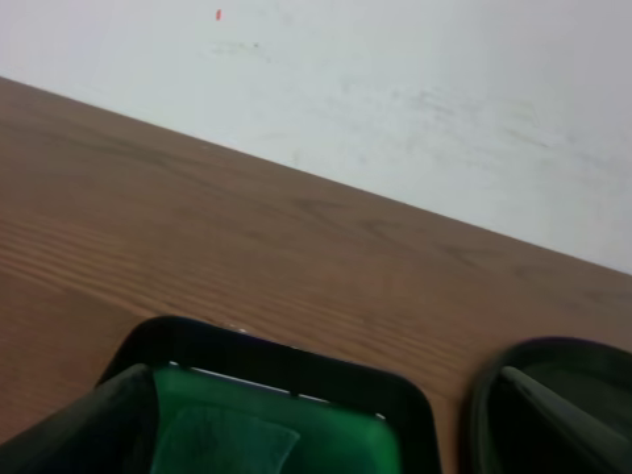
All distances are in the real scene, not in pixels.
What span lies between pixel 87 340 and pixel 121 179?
0.228m

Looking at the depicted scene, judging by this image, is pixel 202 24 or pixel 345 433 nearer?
pixel 345 433

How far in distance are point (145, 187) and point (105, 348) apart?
0.224 meters

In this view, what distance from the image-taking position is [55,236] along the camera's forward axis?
1.185 feet

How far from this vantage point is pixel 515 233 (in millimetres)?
632

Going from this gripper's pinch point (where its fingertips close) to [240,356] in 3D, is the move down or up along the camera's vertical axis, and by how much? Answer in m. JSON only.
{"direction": "down", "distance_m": 0.044}

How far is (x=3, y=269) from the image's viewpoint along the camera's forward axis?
31.6 centimetres

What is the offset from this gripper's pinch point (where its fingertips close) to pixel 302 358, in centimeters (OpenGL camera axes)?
(-1.0, -4.6, -18.7)

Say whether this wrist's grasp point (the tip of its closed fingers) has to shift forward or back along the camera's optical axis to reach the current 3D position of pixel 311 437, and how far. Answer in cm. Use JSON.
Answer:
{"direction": "forward", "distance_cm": 16.7}

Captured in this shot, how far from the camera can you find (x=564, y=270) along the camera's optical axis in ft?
1.937

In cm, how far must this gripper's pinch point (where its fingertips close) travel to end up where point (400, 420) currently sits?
20.7

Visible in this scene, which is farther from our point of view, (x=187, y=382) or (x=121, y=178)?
(x=121, y=178)

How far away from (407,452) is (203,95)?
497 millimetres

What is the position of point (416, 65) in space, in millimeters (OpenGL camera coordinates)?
(126, 214, -530)

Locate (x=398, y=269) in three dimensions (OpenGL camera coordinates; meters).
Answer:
(0.091, -0.035, -0.470)

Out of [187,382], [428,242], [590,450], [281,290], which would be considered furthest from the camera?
[428,242]

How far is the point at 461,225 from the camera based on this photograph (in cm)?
61.5

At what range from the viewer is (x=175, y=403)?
0.831ft

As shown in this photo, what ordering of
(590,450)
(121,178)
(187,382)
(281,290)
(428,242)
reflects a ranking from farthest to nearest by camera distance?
(428,242) → (121,178) → (281,290) → (187,382) → (590,450)

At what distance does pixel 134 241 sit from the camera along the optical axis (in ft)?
1.262

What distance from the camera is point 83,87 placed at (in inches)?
23.22

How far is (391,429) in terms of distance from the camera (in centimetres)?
27.9

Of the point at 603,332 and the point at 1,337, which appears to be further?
the point at 603,332

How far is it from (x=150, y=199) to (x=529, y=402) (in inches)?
16.96

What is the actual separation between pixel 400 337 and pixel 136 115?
0.474 m

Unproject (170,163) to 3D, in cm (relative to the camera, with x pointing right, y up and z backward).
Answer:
(-17.8, 8.9, -52.6)

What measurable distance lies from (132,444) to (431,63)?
54.2 cm
